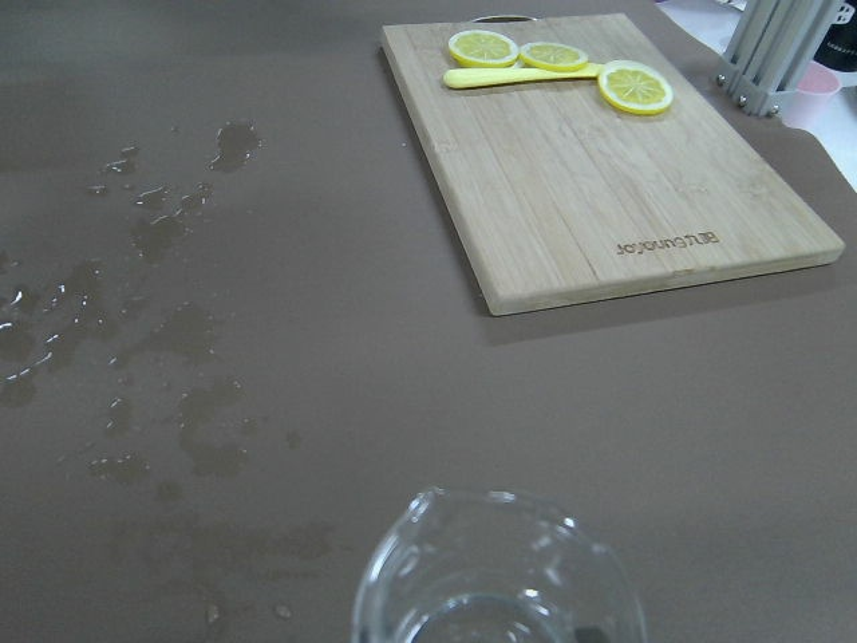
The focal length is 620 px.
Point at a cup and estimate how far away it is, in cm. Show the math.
Position in the image: (496, 565)
Edge pixels: (368, 565), (619, 565)
Size in the image = 619 - 368 = 251 px
True size ~ 10.9 cm
Distance = focal length * true size / size in the image = 620 * 10.9 / 251 = 26.9 cm
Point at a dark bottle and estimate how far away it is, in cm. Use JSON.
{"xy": [837, 52], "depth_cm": 80.1}
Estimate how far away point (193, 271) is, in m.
0.367
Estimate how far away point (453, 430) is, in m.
0.310
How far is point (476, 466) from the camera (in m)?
0.298
